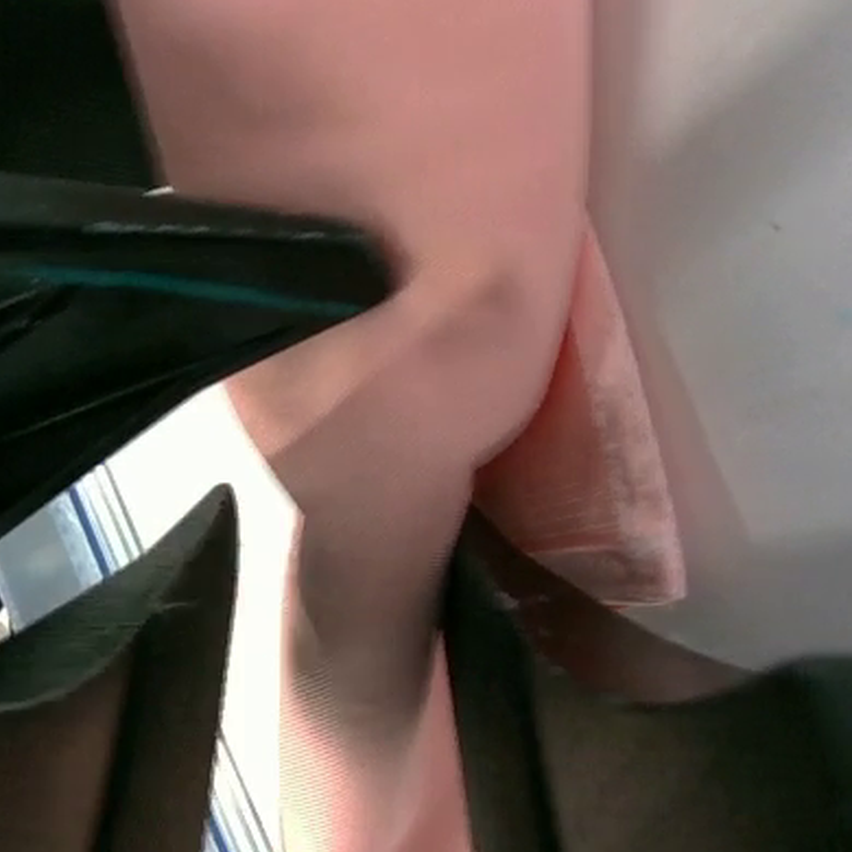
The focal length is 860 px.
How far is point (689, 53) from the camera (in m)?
0.090
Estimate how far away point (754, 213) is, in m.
0.089
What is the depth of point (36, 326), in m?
0.093
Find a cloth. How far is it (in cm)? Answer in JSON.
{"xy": [357, 29], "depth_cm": 9.3}
